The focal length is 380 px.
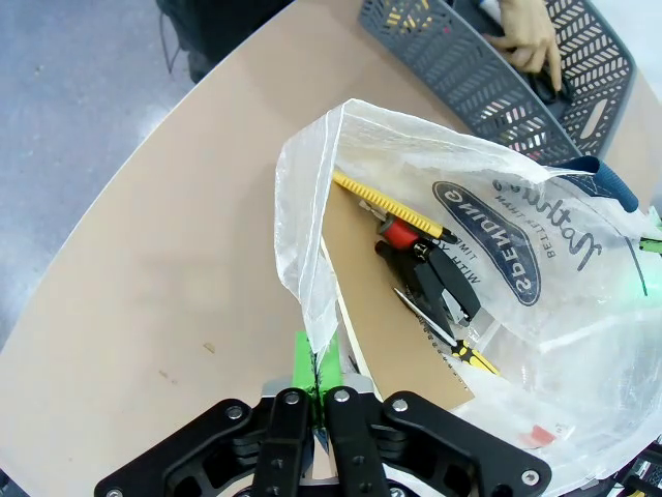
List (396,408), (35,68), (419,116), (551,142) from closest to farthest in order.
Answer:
(396,408) → (551,142) → (419,116) → (35,68)

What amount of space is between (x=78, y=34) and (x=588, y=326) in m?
1.78

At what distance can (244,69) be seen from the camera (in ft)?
1.15

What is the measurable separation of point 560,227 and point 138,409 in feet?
1.45

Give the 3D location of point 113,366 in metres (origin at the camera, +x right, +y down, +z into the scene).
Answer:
(-0.231, 0.119, 0.340)

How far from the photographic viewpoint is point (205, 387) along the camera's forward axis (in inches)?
14.11

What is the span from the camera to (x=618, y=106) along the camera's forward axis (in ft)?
1.03

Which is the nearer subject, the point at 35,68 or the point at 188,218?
the point at 188,218

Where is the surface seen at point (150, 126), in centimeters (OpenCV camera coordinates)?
(-62.3, -43.8, 114.7)

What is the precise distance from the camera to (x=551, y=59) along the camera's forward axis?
0.37 metres

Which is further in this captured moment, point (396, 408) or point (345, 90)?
point (345, 90)

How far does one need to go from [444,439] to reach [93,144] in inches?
56.21

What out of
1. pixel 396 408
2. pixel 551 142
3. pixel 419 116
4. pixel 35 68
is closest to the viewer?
pixel 396 408

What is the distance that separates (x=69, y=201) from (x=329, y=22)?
3.946 feet

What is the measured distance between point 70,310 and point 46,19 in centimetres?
162.9

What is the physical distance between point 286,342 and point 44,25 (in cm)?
175.1

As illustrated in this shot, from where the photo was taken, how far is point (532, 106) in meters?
0.31

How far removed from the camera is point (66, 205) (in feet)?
3.66

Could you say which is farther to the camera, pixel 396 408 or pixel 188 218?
pixel 188 218

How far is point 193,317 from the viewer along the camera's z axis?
1.163 ft

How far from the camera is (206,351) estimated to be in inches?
14.08

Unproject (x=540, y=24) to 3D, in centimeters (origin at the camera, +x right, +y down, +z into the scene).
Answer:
(24.5, -26.7, 33.1)

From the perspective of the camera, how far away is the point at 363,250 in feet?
1.07
